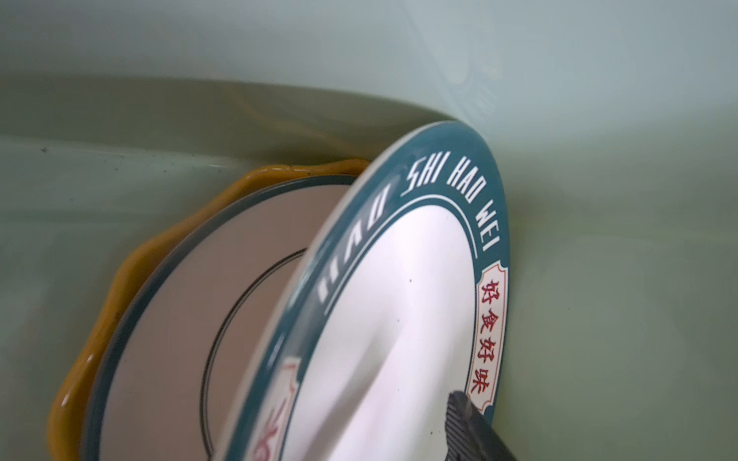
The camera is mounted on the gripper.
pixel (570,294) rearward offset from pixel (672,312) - 33 millimeters.
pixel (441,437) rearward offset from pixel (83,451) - 55 millimeters.
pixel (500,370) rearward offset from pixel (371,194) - 123 millimeters.
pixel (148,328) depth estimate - 108 millimeters.
